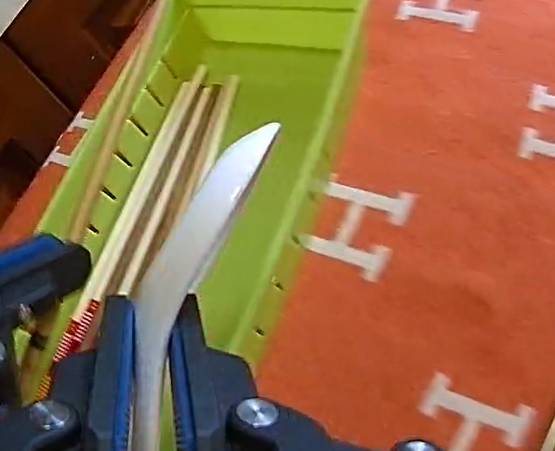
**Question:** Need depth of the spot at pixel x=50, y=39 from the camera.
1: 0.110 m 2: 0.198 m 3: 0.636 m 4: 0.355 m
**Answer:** 4

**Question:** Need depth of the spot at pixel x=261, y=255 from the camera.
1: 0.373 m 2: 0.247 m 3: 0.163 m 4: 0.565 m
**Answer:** 2

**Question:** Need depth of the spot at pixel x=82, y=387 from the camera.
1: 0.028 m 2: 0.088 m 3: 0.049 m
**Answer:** 2

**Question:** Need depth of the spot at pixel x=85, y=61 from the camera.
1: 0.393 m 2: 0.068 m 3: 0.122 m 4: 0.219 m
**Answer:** 1

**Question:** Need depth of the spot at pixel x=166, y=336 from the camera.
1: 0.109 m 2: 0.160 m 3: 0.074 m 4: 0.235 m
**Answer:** 1

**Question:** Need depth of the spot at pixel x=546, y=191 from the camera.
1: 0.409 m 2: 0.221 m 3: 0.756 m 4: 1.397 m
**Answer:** 2

